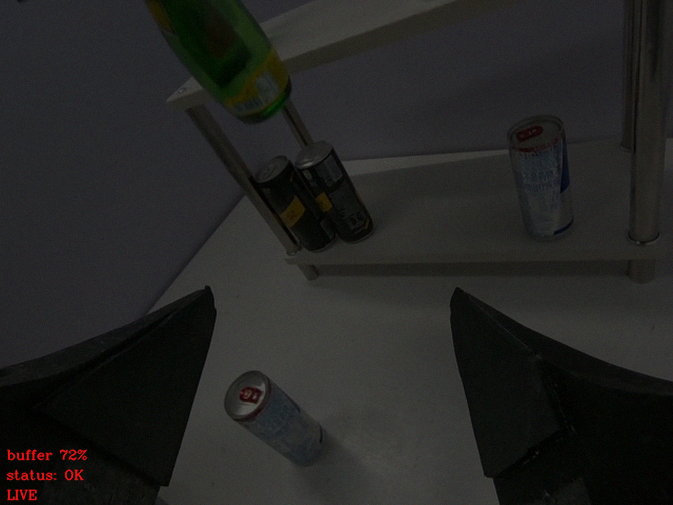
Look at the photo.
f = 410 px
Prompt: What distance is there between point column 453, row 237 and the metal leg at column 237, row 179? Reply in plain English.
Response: 30.1cm

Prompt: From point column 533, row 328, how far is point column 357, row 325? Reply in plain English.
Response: About 23.2cm apart.

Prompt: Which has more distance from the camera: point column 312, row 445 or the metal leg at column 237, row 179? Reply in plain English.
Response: The metal leg at column 237, row 179, it's more distant.

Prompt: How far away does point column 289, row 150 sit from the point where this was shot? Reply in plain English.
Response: The camera is 100.4cm from point column 289, row 150.

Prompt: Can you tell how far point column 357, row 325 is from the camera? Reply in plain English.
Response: 58.9cm.

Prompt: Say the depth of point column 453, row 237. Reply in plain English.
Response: Somewhere near 53.6cm.

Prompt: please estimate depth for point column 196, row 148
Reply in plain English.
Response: Estimated at 92.5cm.

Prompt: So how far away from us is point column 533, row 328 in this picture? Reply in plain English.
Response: Approximately 47.4cm.

